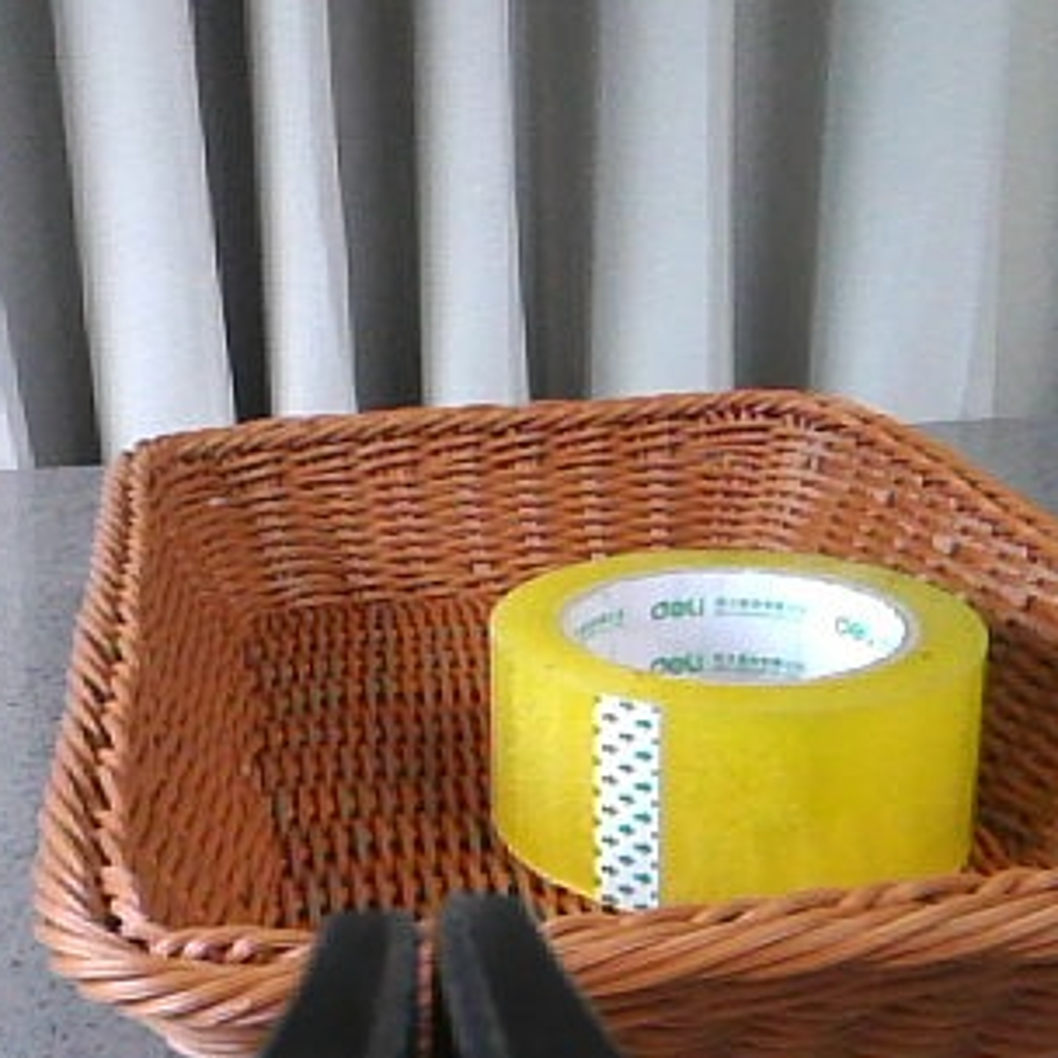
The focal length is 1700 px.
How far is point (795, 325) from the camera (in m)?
0.795
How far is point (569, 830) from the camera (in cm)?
36.2
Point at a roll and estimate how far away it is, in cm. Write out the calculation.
Location: (739, 729)
Opposite edges: (490, 734), (978, 723)
Size in pixels = sqrt((978 - 490)^2 + (734 - 723)^2) = 488 px
Physical size ≈ 10.4 cm
Distance from the camera = focal length * physical size / size in pixels = 1700 * 10.4 / 488 = 36.2 cm
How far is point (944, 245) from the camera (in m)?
0.754
